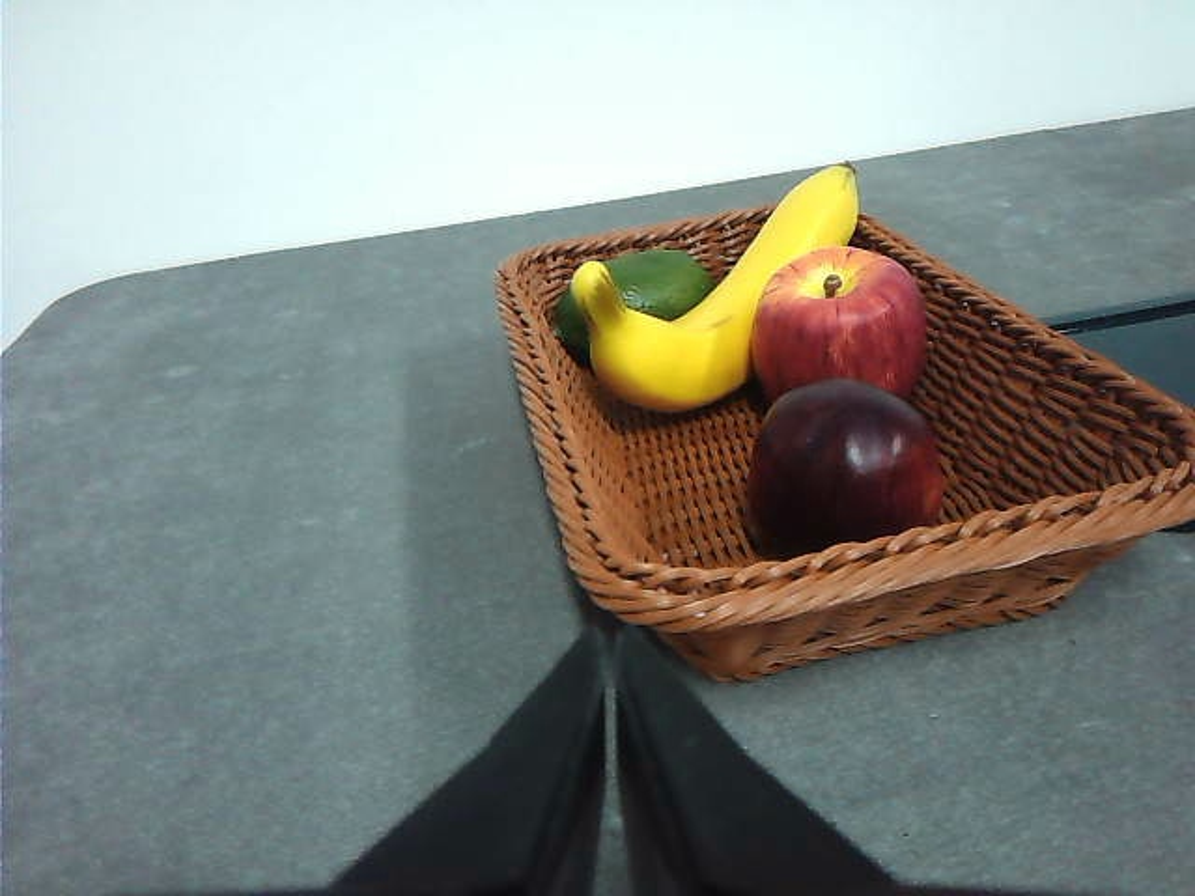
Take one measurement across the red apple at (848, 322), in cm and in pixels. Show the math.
Physical size ≈ 6.6 cm
Edge pixels: (756, 325), (927, 320)
Size in pixels = √((927 - 756)² + (325 - 320)²) = 171 px
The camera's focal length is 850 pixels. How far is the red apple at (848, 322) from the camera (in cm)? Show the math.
Distance = focal length · physical size / size in pixels = 850 · 6.6 / 171 = 32.8 cm
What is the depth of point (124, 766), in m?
0.263
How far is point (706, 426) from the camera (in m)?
0.382
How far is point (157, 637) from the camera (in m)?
0.311
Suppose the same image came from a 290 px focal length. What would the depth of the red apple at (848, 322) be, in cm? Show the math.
Distance = focal length · physical size / size in pixels = 290 · 6.6 / 171 = 11.2 cm
